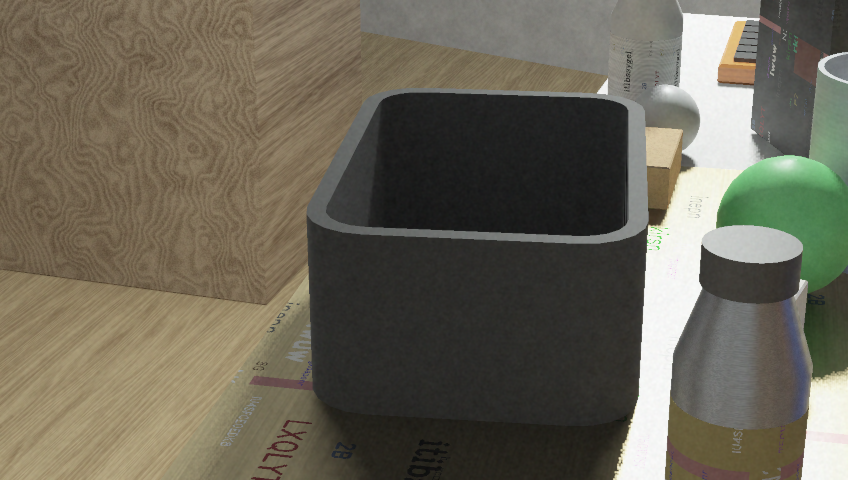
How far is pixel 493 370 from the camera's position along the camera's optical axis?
0.611 meters

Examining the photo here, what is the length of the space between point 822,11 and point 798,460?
17.48 inches

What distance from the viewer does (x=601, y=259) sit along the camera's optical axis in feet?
1.932

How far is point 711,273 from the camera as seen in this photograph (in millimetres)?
455

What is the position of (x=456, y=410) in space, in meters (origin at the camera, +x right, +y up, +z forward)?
(0.013, -0.069, 0.620)

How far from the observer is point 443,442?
60.4 cm

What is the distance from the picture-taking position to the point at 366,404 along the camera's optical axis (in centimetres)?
62.4

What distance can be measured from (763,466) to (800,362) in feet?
0.111

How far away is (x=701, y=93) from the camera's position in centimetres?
104.8

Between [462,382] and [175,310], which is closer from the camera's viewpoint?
[462,382]

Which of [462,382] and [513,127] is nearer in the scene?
[462,382]

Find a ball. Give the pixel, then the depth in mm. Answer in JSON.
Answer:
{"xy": [794, 210], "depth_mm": 693}

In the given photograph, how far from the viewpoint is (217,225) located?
294.0 centimetres

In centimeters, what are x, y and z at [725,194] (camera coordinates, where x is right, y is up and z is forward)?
(14.3, 2.2, 72.5)

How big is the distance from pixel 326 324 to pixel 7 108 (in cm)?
251.2

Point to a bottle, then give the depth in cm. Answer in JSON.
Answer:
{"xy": [741, 363], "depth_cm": 45.4}

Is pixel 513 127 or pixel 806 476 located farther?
pixel 513 127

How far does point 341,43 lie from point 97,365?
35.04 inches

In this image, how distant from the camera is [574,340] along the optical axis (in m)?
0.601
